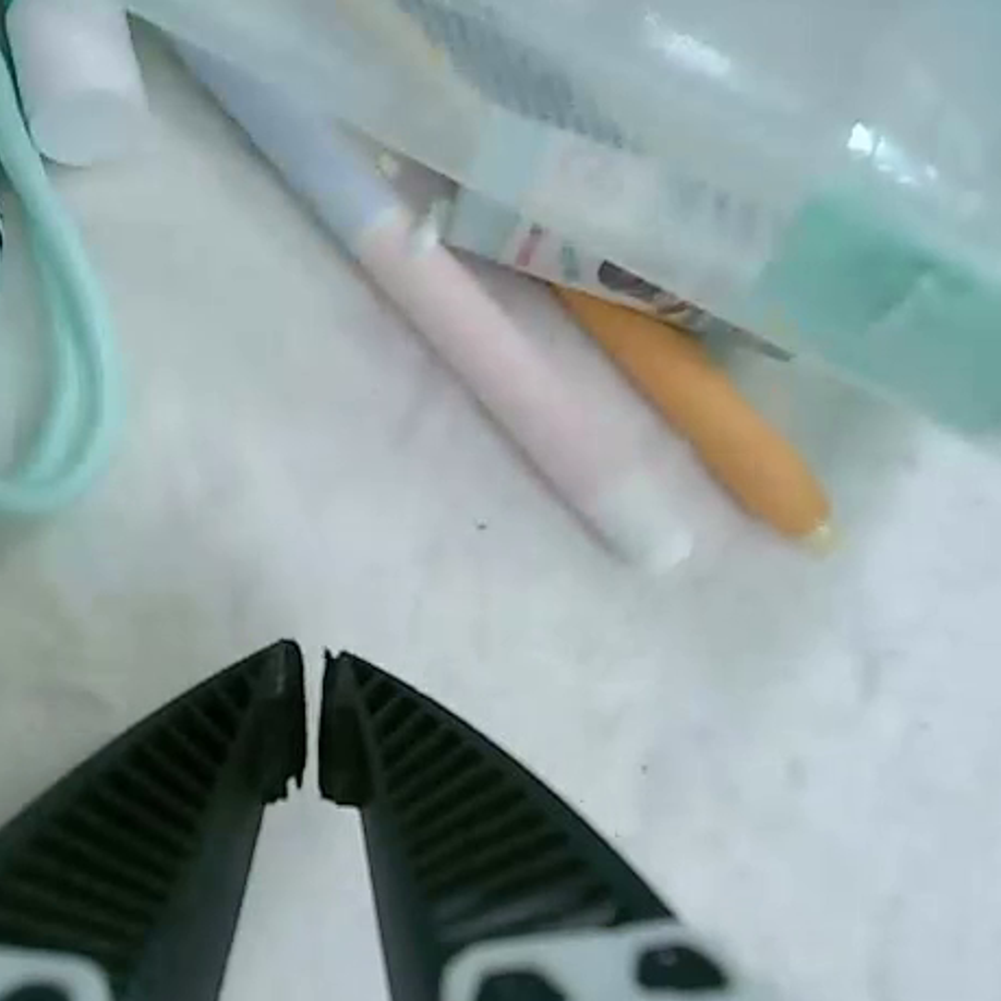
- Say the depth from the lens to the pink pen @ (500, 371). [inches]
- Maybe 6.1 inches.
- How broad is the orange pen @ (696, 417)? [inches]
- Around 0.5 inches across.
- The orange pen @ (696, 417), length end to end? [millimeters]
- close to 53 millimeters
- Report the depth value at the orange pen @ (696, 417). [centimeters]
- 15.9 centimeters or so.
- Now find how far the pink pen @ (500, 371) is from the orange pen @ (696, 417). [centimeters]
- Roughly 3.3 centimeters.
